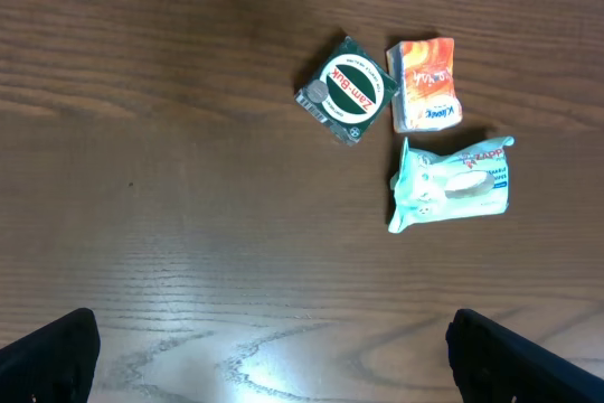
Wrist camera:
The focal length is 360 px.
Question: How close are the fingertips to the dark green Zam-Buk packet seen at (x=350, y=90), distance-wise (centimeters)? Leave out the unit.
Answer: 24.7

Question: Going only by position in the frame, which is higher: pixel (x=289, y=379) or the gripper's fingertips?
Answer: the gripper's fingertips

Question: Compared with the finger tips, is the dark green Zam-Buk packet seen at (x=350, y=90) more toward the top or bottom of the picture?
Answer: top

